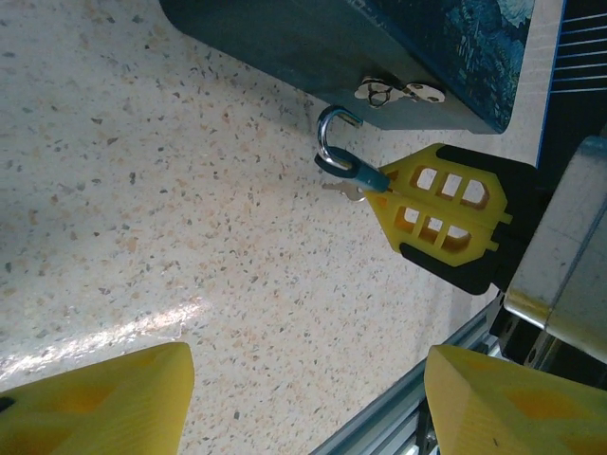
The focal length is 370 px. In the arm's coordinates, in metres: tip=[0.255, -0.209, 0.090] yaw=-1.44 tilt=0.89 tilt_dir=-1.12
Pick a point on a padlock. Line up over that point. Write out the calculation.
Padlock: pixel (340, 159)
Where the gripper would land: (154, 284)
Error right in the picture ≈ 0.054 m
Error up in the picture ≈ 0.048 m
Picture right, in the arm's axes = (cos(yaw), sin(yaw)) = (cos(-1.44), sin(-1.44)) = (0.130, -0.991)
Picture up, in the arm's axes = (-sin(yaw), cos(yaw)) = (0.991, 0.130)
Move = error right × picture right + error up × picture up = 0.054 × (0.130, -0.991) + 0.048 × (0.991, 0.130) = (0.055, -0.047) m
Target = tip + move = (0.255, -0.209) + (0.055, -0.047) = (0.310, -0.256) m
Length of the move = √(0.055² + (-0.047)²) = 0.072 m
Already lined up (within 0.02 m)? 0.072 ≥ 0.02, so no
